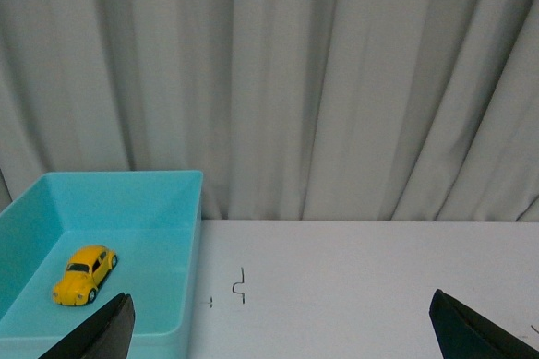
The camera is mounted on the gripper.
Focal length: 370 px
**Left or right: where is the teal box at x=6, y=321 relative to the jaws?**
Left

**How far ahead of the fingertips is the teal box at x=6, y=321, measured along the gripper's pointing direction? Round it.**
About 23 cm

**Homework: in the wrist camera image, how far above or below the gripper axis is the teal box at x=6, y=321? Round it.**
25 cm down

